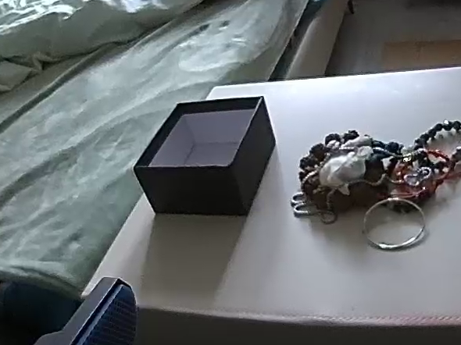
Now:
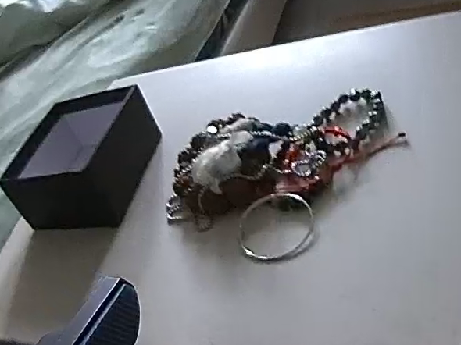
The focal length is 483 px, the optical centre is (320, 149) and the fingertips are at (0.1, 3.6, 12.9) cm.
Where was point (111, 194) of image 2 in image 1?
[241, 188]
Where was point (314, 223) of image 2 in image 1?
[425, 223]
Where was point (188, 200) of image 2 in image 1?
[315, 198]
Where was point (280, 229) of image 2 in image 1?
[396, 225]
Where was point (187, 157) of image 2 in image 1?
[309, 162]
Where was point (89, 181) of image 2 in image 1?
[231, 175]
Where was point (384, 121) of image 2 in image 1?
out of view
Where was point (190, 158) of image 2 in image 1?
[312, 163]
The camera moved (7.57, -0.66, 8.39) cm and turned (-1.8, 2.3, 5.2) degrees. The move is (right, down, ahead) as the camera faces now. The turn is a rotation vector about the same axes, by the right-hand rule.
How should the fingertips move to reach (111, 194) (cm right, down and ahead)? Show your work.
In image 1: (241, 188)
Lens distortion: too large to triangulate
Depth ≈ 33.9 cm
Right of the camera ≈ -15.8 cm
Down from the camera ≈ 3.4 cm
Offset = (right, down, depth) - fingertips = (-15.8, 3.4, 33.9) - (0.1, 3.6, 12.9) = (-15.9, -0.2, 21.0) cm
Would the fingertips close on that exact spot? no
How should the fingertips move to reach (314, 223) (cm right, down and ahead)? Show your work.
In image 1: (425, 223)
Lens distortion: small
Corrected for the turn = (425, 223) rotated by (1.8, -2.3, -5.2) degrees = (410, 198)
Parallax in x = 410 - 314 = 96 px
Pixels from centre = 410 - 320 = 90 px
Depth = (focal length · move right - pixels from centre · move ahead) / parallax = (483 · 7.57 - 90 · 8.39) / 96 = (3656.31 - 755.1) / 96 = 2901.21 / 96 = 30.2 cm
Right of the camera = (x - centre x) · depth / focal length = (314 - 320) · 30.2 / 483 = -0.4 cm
Down from the camera = (y - centre y) · depth / focal length = (223 - 149) · 30.2 / 483 = 4.6 cm
Offset = (right, down, depth) - fingertips = (-0.4, 4.6, 30.2) - (0.1, 3.6, 12.9) = (-0.5, 1.0, 17.3) cm
Would the fingertips close on that exact spot? no
